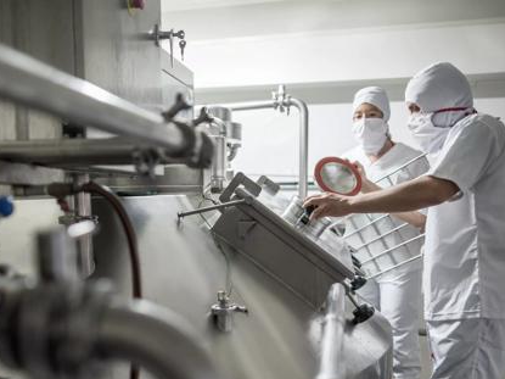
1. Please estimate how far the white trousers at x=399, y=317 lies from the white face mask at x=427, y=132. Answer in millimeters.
980mm
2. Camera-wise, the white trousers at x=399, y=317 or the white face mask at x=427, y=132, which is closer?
The white face mask
